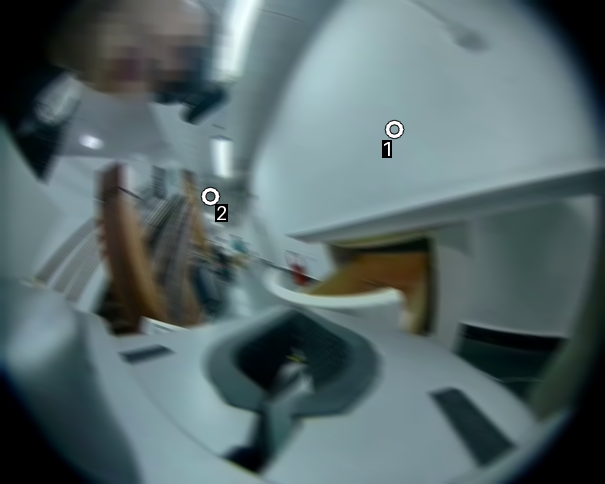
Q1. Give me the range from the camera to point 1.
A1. 0.50 m

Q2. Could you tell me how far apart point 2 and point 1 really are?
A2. 4.65 m

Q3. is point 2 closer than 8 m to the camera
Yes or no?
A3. Yes

